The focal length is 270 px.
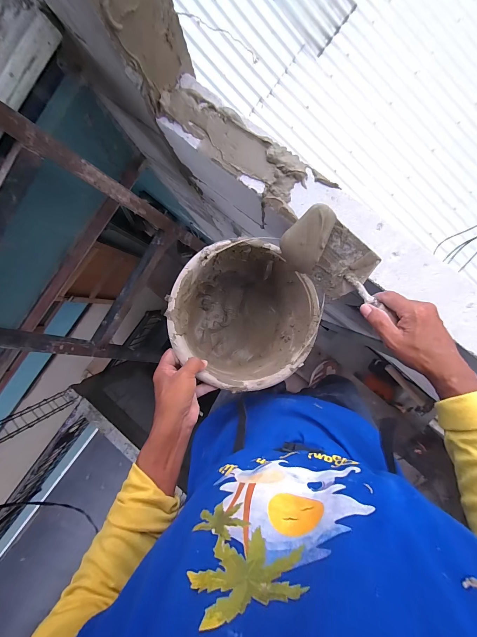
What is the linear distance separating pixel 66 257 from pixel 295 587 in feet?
3.52

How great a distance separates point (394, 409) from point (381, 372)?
0.636 ft

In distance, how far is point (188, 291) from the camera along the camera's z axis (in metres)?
0.51

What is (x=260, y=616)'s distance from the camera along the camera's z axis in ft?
0.53

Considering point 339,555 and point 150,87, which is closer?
point 339,555

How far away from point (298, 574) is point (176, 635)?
0.08 metres

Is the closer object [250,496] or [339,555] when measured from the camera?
[339,555]

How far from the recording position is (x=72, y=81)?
22.10 inches

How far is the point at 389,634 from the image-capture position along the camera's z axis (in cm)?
14.7

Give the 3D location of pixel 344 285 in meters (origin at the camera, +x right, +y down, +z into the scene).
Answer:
(0.171, -0.053, 0.443)

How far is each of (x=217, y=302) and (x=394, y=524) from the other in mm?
525

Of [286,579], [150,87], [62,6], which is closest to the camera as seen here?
[286,579]

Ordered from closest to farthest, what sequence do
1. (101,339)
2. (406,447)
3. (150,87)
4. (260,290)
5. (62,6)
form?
(62,6) → (150,87) → (260,290) → (101,339) → (406,447)

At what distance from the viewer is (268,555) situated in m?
0.20

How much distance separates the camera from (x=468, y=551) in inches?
8.17

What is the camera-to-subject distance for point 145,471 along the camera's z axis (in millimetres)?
366

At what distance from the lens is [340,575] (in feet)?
0.57

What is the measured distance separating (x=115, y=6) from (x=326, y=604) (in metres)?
0.61

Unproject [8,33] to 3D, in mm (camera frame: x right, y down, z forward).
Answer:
(-342, -424, 409)

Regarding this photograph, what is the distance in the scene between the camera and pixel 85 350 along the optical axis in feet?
2.54

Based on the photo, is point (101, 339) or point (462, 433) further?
point (101, 339)

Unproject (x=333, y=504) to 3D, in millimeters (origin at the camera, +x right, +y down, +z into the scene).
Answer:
(82, 160, 236)

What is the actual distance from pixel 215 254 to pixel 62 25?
41.3 cm
